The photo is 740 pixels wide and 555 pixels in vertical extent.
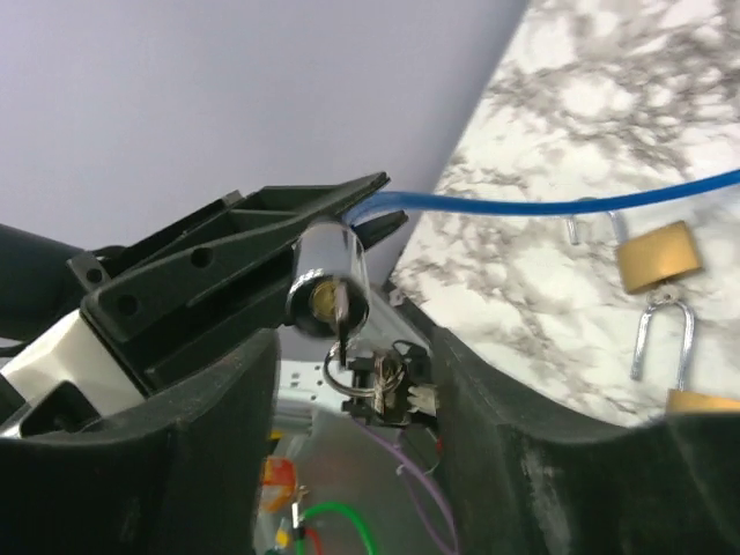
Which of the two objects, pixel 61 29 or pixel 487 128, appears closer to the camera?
pixel 61 29

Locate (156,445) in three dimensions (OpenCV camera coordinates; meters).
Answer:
(-0.029, 0.022, 0.061)

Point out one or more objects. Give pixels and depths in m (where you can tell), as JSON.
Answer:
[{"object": "small steel key ring", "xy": [346, 377]}, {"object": "thin blue cable", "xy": [555, 208]}, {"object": "short chrome cylinder lock", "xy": [327, 275], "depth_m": 0.125}, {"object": "tiny slim silvery-grey metal key", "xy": [340, 322], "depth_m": 0.128}, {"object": "white-and-grey marbled desk", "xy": [601, 93], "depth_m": 0.537}]

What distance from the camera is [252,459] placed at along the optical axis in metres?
0.106

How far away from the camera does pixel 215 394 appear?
9.0 cm

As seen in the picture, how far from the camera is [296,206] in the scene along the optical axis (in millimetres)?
220

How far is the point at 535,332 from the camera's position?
20.55 inches

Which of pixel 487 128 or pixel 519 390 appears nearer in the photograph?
pixel 519 390

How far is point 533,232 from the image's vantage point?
1.850ft

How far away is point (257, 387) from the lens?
0.110 meters

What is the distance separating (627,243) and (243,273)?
0.398m

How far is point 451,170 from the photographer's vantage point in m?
0.735

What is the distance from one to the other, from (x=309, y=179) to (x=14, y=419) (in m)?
0.598

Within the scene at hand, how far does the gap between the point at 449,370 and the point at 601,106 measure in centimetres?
54.3

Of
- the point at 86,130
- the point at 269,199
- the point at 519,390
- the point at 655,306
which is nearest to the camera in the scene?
the point at 519,390

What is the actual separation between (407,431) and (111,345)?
20.98 inches

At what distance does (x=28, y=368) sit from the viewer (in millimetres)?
167

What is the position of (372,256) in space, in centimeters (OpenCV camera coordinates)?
(0.0, -4.3, 81.7)
